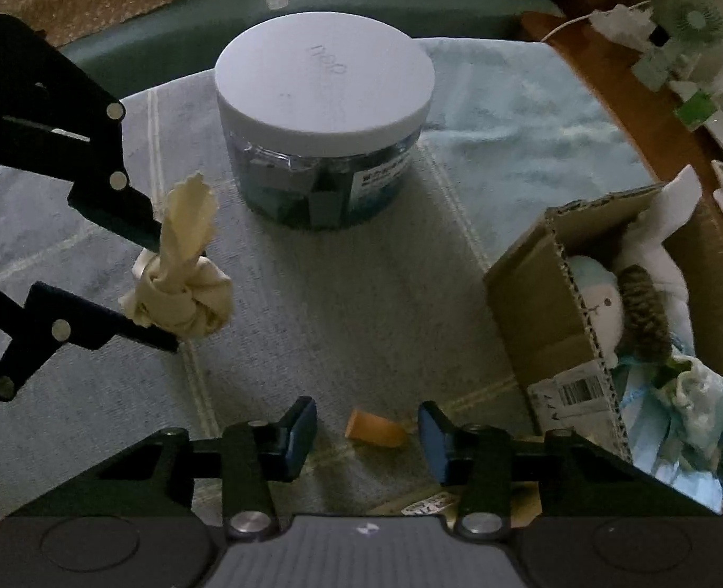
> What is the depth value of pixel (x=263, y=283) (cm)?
Around 18.4 cm
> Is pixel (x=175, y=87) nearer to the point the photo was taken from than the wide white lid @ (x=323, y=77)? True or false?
False
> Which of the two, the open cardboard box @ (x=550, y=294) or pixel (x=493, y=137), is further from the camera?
Pixel (x=493, y=137)
